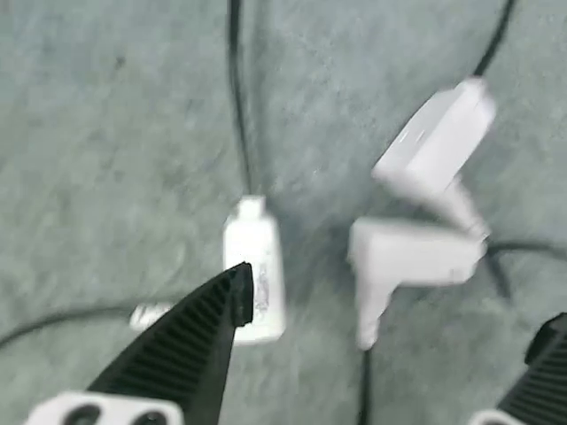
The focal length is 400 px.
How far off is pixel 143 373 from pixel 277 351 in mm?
119

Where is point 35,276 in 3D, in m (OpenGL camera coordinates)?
(-0.106, -0.026, -0.165)

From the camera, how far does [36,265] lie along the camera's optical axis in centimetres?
16.5

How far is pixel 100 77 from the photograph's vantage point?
16.1 cm

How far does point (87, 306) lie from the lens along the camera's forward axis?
0.563 ft

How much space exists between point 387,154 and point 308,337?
9.7 cm

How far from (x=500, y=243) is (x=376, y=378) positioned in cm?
9.8

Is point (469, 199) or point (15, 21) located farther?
point (469, 199)

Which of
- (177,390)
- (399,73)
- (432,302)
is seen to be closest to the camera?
(177,390)

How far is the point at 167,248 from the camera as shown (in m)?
0.176

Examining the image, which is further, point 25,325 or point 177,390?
point 25,325

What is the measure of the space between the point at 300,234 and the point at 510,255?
0.118 meters

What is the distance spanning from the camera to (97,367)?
0.581 ft

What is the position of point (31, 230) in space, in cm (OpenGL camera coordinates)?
(-10.6, -0.7, -16.2)

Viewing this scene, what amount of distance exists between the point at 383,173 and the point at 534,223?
9.6 cm

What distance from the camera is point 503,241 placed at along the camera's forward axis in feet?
0.704

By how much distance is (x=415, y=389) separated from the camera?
0.704 ft

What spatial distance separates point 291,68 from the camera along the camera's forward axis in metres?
0.178

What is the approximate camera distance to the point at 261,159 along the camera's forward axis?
0.592ft

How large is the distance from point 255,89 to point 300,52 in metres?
0.026

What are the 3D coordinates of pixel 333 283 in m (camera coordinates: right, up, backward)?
(0.020, -0.035, -0.196)

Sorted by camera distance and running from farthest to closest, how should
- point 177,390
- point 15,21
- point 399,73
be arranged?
point 399,73 > point 15,21 > point 177,390
